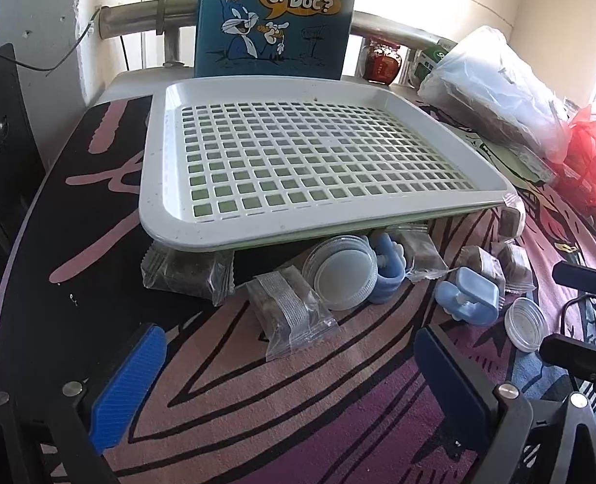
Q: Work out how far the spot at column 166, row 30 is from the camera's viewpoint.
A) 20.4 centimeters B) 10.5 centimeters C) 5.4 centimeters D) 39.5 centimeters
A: D
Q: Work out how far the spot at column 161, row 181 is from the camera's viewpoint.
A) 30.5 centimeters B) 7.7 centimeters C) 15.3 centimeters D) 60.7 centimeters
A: C
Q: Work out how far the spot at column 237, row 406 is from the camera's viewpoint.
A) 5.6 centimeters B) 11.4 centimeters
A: B
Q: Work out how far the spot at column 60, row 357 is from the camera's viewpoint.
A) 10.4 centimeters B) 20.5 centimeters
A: A
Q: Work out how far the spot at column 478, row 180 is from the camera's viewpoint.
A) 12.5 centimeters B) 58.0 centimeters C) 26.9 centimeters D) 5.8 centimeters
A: C
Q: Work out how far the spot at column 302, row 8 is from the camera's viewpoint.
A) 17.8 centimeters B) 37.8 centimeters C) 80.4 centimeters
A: B
